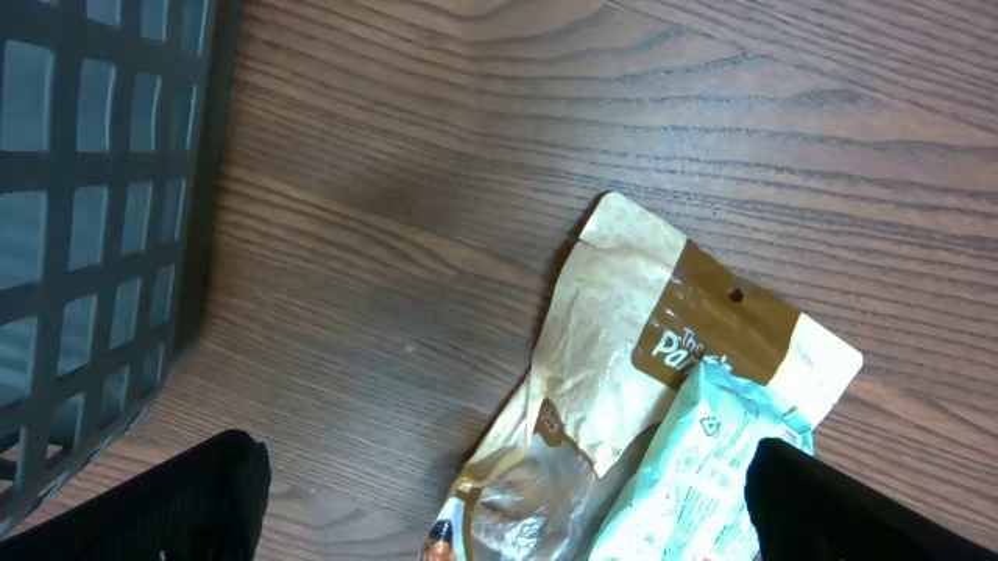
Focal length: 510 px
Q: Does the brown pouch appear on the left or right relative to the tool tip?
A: right
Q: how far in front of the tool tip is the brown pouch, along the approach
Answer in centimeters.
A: 12.3 cm
